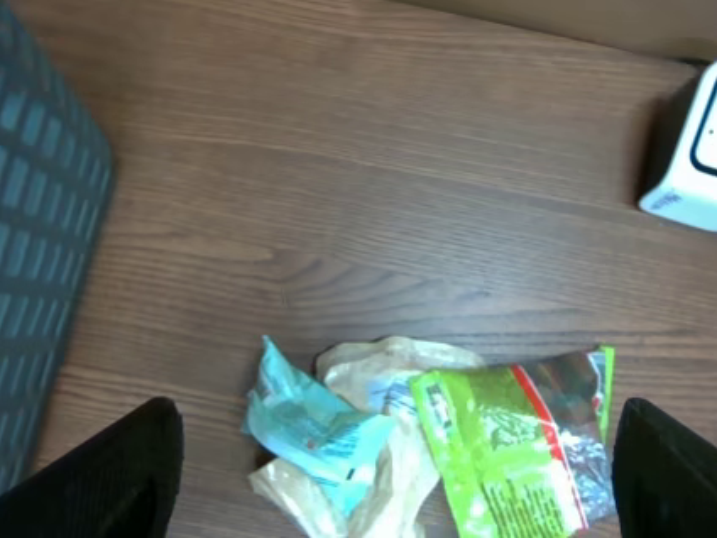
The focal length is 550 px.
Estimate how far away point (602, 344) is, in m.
0.472
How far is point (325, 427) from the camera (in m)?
0.383
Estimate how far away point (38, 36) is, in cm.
48.6
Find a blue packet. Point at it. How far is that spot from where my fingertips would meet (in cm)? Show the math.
Where the fingertips would meet: pixel (386, 430), depth ≈ 9.5 cm
Blue packet: pixel (308, 427), depth ≈ 37.8 cm
Ahead = object depth - fingertip depth = 37.8 - 9.5 = 28.3 cm
Right of the fingertips ≈ -5.6 cm
Down from the fingertips ≈ 9.8 cm
Distance = sqrt(ahead^2 + right^2 + down^2) = sqrt(28.3^2 + (-5.6)^2 + 9.8^2) = 30.5 cm
